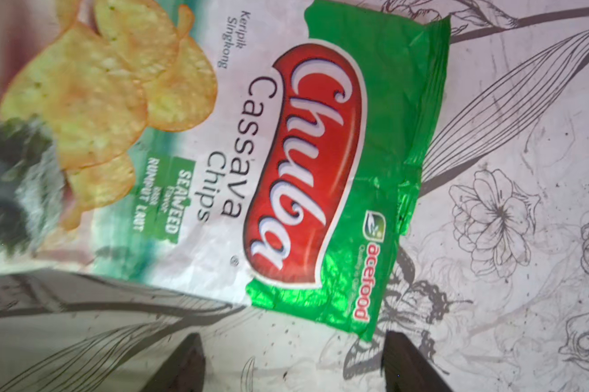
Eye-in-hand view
[request] The red logo at column 311, row 165: how long?
[reply] ~0.139 m
[request] Determine the physical width of the red logo at column 311, row 165.
[reply] ~0.050 m
[request] Find the depth of the red logo at column 311, row 165.
[reply] ~0.173 m
